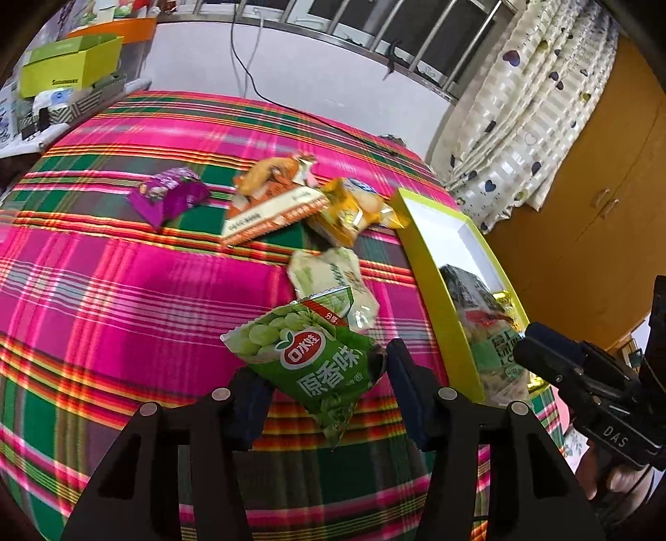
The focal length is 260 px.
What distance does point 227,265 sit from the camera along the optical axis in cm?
18.2

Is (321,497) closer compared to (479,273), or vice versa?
(321,497)

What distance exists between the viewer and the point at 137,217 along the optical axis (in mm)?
171

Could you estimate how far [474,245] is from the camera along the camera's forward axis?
13.73 inches

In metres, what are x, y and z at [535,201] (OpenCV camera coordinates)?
(0.833, -0.320, 0.761)

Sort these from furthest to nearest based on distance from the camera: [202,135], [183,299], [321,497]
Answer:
[202,135] > [183,299] > [321,497]

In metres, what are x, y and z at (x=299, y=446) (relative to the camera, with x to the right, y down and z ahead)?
(-0.018, 0.097, 0.126)

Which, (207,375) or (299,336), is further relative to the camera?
(207,375)

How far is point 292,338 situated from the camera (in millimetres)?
92

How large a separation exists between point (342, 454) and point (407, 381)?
8.5 cm

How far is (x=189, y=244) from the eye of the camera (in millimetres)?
179

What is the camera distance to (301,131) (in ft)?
1.347

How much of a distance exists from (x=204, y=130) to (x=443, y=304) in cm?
38.8

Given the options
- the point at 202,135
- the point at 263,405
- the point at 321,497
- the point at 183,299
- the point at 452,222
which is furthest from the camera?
the point at 452,222

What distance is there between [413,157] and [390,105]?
26.1 cm

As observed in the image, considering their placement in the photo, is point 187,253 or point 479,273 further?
point 479,273

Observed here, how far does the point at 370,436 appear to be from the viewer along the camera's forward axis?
144mm

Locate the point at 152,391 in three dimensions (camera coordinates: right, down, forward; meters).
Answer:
(-0.102, 0.064, 0.110)

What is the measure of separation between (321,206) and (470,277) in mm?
163

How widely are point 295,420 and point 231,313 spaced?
80mm

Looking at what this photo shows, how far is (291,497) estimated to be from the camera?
0.339 ft

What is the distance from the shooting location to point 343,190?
21.1 centimetres

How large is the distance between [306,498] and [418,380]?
10.1 centimetres
